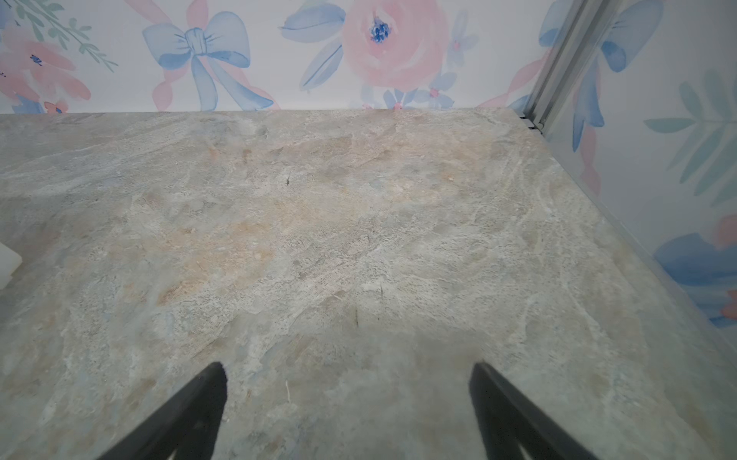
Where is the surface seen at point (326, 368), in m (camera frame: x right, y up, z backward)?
(-0.020, -0.082, -0.162)

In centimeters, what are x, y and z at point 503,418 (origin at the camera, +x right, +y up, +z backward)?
(4.3, -5.2, -7.6)

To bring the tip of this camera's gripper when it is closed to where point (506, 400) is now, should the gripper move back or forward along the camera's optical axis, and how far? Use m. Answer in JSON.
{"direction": "back", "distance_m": 0.021}

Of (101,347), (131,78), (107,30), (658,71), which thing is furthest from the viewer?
(131,78)

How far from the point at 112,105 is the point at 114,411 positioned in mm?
440

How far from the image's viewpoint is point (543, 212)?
9.57 inches

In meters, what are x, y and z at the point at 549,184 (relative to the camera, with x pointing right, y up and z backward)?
(0.201, 0.044, -0.270)

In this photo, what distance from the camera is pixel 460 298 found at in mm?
189

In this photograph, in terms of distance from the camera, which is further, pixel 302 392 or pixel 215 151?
pixel 215 151

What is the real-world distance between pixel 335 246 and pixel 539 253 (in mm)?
170

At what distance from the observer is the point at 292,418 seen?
0.146 metres

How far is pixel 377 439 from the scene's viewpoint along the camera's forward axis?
139 mm

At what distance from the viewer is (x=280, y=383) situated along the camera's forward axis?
15.7 centimetres

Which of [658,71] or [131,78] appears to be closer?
[658,71]

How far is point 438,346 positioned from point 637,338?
13.1 centimetres

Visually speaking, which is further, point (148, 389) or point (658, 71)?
point (658, 71)

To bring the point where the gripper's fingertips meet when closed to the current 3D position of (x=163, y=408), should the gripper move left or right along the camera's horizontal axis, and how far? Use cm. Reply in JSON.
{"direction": "left", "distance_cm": 5.4}

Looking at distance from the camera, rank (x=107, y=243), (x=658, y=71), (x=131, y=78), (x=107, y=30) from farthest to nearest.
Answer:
(x=131, y=78) → (x=107, y=30) → (x=658, y=71) → (x=107, y=243)

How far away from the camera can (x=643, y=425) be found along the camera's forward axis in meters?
0.140

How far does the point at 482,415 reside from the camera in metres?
0.088

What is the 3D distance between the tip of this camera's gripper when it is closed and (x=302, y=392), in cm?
7.9

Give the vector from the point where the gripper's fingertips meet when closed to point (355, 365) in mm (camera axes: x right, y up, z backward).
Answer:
(-2, -29, -68)

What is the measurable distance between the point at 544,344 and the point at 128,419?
0.257 m

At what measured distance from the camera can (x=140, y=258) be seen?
22.0cm

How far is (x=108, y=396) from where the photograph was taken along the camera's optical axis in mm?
156

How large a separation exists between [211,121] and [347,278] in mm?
322

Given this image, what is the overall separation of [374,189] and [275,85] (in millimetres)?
246
